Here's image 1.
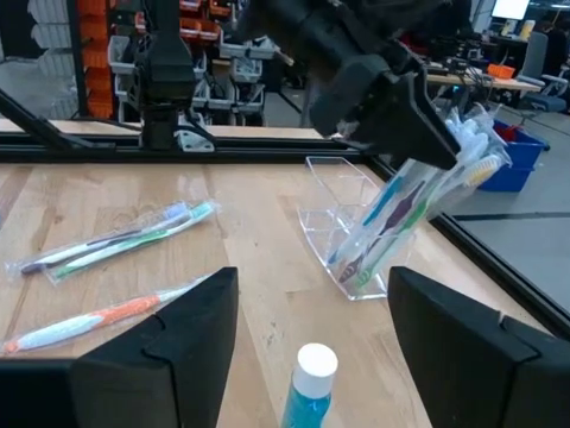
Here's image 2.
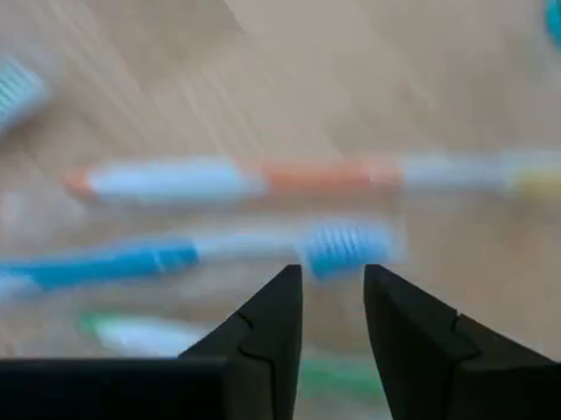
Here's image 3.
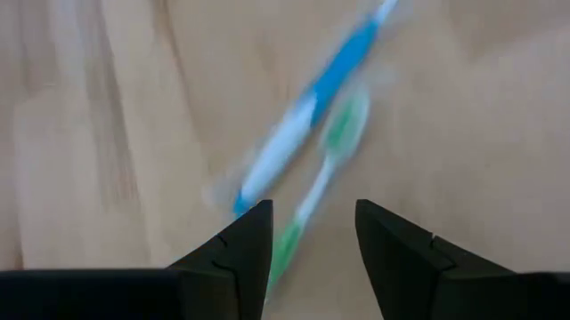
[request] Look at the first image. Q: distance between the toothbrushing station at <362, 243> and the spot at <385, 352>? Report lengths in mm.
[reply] 102 mm
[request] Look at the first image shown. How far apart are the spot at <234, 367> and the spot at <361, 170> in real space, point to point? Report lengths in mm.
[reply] 467 mm
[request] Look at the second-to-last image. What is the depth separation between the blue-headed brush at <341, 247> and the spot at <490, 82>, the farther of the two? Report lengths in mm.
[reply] 22 mm
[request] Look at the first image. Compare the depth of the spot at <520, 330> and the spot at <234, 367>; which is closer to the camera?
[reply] The spot at <520, 330>
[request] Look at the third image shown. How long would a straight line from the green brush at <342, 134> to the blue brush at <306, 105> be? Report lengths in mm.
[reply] 24 mm
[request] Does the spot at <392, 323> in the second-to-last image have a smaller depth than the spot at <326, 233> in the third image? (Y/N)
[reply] Y
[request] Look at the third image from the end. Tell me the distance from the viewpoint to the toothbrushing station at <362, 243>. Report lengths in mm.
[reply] 379 mm
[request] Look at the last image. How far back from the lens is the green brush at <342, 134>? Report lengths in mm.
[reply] 144 mm
